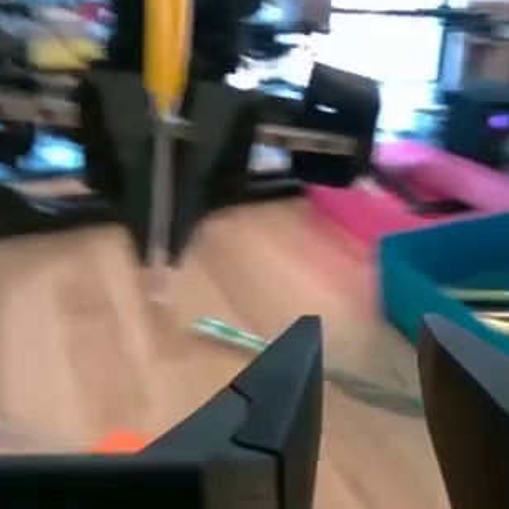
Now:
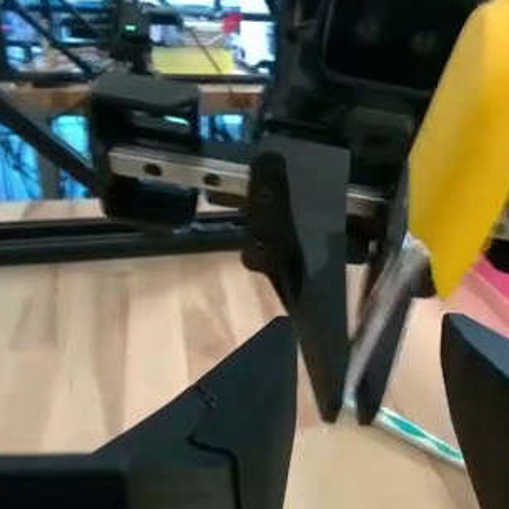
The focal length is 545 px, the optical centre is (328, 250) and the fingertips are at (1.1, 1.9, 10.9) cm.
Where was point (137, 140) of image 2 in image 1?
out of view
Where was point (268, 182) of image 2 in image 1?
[87, 106]
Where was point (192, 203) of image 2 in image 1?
[29, 137]
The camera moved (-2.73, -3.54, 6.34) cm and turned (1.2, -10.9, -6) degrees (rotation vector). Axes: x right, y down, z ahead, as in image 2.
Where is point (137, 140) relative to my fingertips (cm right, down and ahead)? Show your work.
Match in image 1: out of view, so can't triangulate
Depth ~ 18.4 cm
Right of the camera = (x - centre x) * depth / focal length = (137 - 328) * 18.4 / 545 = -6.4 cm
Down from the camera = (y - centre y) * depth / focal length = (140 - 250) * 18.4 / 545 = -3.7 cm
From the fingertips = (right, down, depth) - fingertips = (-6.4, -3.7, 18.4) - (1.1, 1.9, 10.9) = (-7.5, -5.6, 7.5) cm
Between the fingers? no
